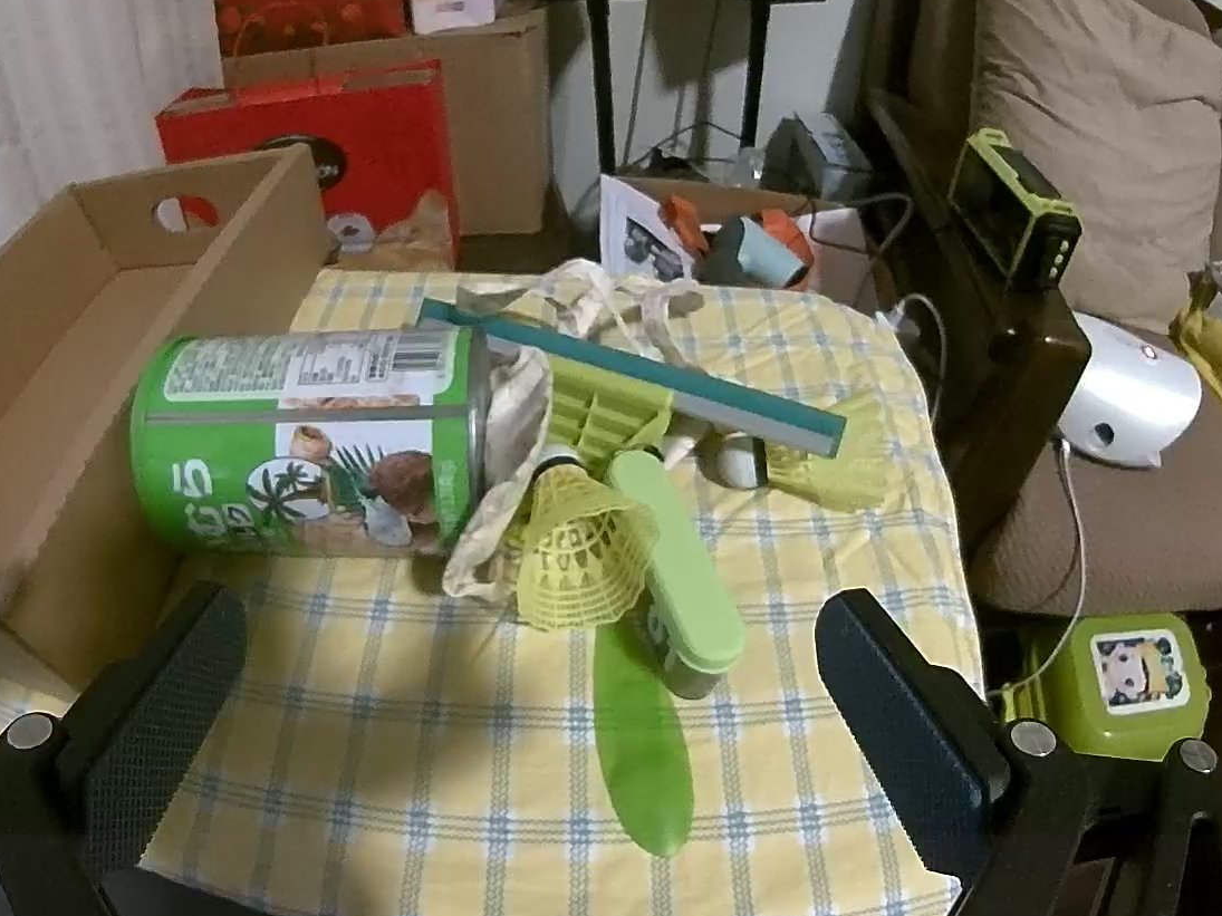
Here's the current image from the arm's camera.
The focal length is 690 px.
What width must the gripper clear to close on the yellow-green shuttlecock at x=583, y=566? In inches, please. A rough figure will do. ~2 in
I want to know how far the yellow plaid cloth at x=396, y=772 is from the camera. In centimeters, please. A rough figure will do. ~23 cm
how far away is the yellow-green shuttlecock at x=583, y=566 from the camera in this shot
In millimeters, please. ~281 mm
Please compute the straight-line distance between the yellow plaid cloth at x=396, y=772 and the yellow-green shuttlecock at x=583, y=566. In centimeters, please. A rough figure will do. ~12 cm
